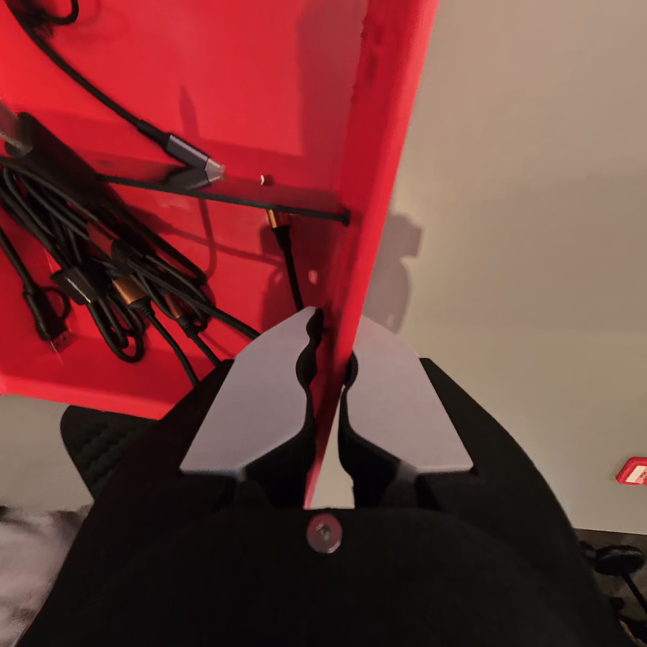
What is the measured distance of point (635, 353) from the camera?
0.199 metres

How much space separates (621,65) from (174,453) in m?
0.234

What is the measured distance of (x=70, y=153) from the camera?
12.7 cm

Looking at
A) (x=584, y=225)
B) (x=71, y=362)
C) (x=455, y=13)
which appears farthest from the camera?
(x=71, y=362)

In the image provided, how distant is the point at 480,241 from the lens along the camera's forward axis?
175 millimetres

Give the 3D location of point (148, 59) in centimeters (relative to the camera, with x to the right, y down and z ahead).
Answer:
(-8.2, -12.4, 14.2)

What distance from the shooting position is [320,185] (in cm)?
16.1

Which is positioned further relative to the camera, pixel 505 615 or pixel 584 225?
pixel 584 225

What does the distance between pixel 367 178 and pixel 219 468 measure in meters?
0.089

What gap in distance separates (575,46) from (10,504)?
638mm

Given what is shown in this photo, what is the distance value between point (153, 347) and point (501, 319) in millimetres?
247

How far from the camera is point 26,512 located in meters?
0.365

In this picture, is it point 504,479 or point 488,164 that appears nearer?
point 504,479

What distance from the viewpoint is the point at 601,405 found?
223mm

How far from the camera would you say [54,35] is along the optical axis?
13.9 cm

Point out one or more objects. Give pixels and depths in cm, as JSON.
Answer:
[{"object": "black textured mat", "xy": [91, 440], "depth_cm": 26.3}, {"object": "red plastic bin", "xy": [243, 50], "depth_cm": 13.6}]

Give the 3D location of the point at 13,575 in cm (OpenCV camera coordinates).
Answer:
(-32.9, 26.7, 31.9)

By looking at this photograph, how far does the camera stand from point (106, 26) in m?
0.137
